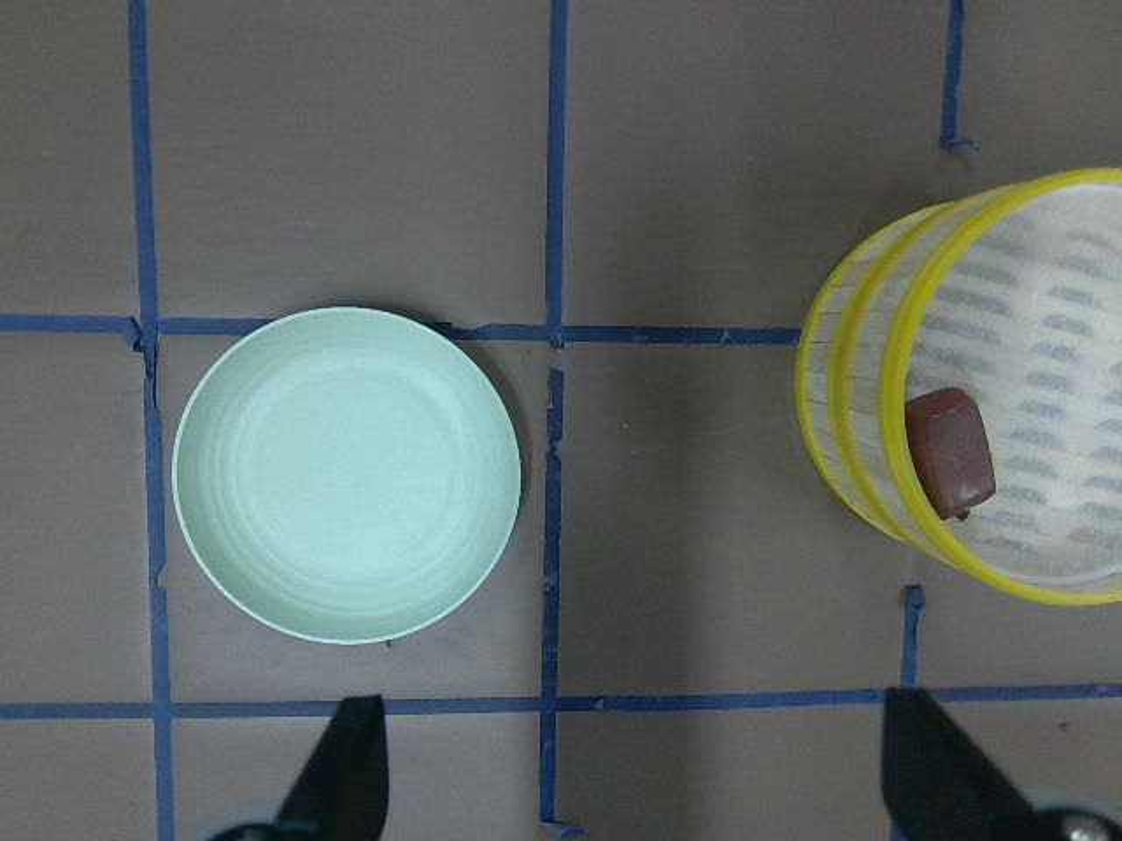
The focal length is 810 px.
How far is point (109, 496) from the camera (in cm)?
49.5
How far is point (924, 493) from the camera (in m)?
0.42
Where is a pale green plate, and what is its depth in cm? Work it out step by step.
Position in the image: (346, 477)
Opposite edges: (223, 354), (466, 597)
Apparent span = √((466 - 223)² + (597 - 354)²) = 344 px
Real span ≈ 20.0 cm
Depth = focal length · real span / apparent span = 810 · 20.0 / 344 = 47.1 cm
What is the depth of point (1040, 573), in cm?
43.9
